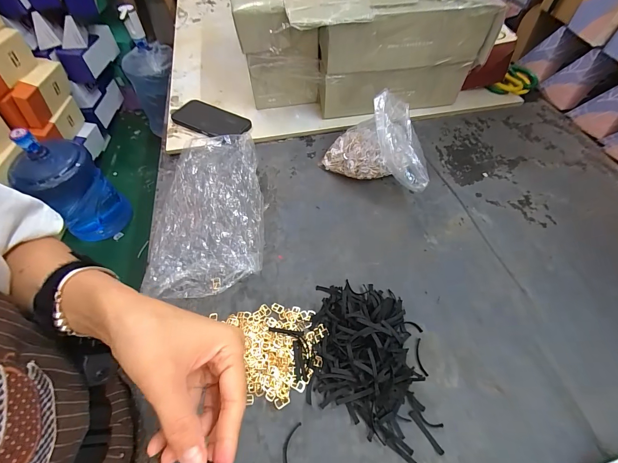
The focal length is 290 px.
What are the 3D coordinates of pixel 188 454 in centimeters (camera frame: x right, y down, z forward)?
(-6.9, 12.8, 16.8)

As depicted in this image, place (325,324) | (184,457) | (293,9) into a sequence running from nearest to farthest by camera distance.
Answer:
(184,457) < (325,324) < (293,9)

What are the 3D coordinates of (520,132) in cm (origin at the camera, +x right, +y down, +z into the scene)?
(45.2, -21.1, 62.5)

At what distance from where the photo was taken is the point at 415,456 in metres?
0.332

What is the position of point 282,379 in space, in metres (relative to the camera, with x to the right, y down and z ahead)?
(-0.033, 0.188, 0.372)

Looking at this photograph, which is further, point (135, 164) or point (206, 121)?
point (135, 164)

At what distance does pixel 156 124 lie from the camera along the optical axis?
1.675 meters

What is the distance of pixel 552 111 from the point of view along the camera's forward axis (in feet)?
2.163

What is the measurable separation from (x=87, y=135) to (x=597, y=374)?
188.5cm

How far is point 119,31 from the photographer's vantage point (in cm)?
164.3

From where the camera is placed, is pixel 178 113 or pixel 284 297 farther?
pixel 178 113

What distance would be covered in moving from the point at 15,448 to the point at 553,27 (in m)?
1.037

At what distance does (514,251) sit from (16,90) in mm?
1632

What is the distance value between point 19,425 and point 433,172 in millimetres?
625

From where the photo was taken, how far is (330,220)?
511mm

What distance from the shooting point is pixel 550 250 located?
0.474 metres

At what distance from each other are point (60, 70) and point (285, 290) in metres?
1.537

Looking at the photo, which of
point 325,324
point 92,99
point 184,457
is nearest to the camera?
point 184,457

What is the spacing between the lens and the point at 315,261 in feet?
1.534

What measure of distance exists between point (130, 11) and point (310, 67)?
1288 millimetres

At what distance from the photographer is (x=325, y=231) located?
0.500 metres

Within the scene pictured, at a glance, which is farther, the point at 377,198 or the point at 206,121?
the point at 206,121

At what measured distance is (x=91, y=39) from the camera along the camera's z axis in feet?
4.731
